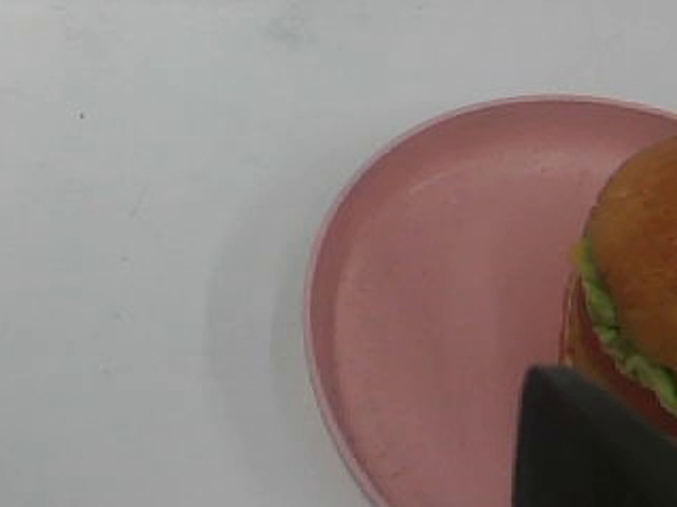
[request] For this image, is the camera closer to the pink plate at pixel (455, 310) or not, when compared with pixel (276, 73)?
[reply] yes
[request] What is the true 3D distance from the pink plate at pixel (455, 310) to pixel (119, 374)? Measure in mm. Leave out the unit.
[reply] 125
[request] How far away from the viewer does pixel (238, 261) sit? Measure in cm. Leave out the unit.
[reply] 41.4
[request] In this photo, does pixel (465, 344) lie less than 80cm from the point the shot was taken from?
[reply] yes
